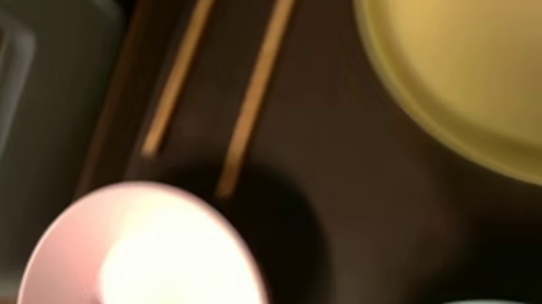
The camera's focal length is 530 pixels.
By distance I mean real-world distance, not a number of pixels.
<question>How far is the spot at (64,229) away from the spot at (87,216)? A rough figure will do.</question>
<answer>12 millimeters.</answer>
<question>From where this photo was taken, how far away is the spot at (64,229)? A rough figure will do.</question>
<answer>234 millimeters.</answer>
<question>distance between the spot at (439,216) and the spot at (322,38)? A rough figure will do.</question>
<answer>99 millimeters.</answer>
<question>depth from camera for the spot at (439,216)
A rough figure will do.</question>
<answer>235 millimeters.</answer>
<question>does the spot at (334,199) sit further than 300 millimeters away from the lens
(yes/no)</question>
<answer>No.</answer>
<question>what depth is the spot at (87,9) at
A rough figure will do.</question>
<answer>268 millimeters.</answer>
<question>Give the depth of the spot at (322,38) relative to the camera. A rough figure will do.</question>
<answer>263 millimeters.</answer>
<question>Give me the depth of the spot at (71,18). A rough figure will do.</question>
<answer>260 millimeters.</answer>
